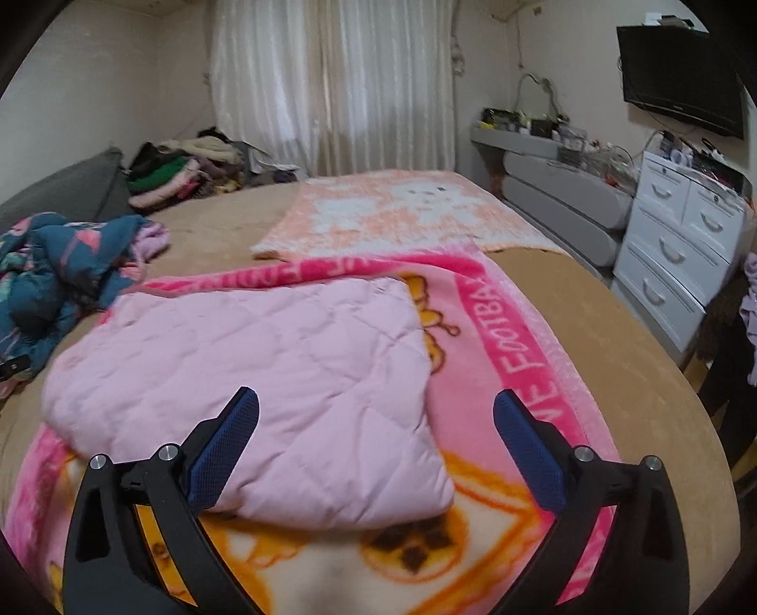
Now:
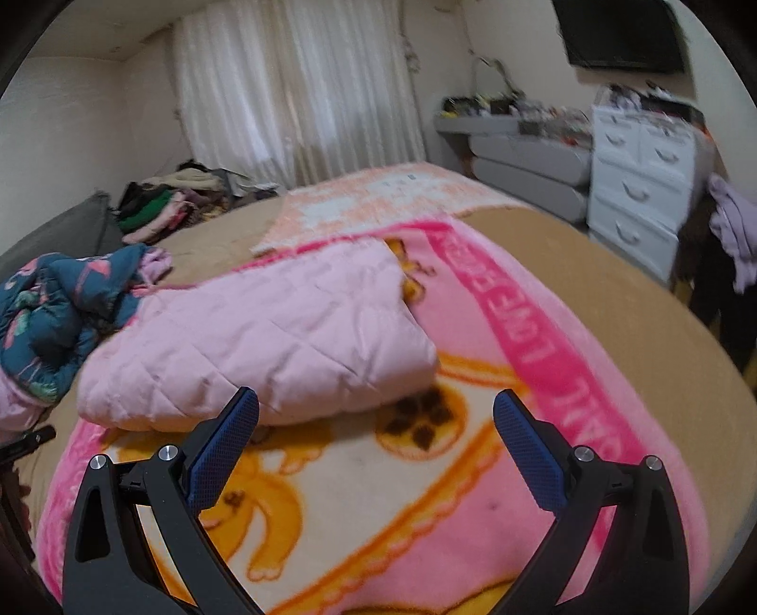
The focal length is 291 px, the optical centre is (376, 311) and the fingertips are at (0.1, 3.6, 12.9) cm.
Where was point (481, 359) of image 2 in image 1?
[495, 472]
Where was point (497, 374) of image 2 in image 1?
[509, 495]
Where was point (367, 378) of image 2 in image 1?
[361, 515]
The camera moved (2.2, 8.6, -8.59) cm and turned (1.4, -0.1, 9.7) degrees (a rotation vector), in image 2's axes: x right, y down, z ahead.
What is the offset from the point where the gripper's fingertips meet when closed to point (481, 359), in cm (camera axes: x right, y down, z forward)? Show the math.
Match in image 1: (495, 472)
Lens distortion: too large to triangulate
Estimated depth: about 31.8 cm
Right of the camera: about 12.2 cm
Down from the camera: about 5.6 cm
Offset = (right, down, depth) - fingertips = (12.2, 5.6, 31.8) - (0.1, 3.6, 12.9) = (12.1, 2.0, 18.9) cm
If I closed now, would that point be between the fingertips? no
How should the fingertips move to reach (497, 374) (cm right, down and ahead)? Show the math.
Match in image 1: (509, 495)
Lens distortion: too large to triangulate
Estimated depth: about 29.6 cm
Right of the camera: about 13.3 cm
Down from the camera: about 7.0 cm
Offset = (right, down, depth) - fingertips = (13.3, 7.0, 29.6) - (0.1, 3.6, 12.9) = (13.2, 3.4, 16.7) cm
If I closed now, would that point be between the fingertips? no
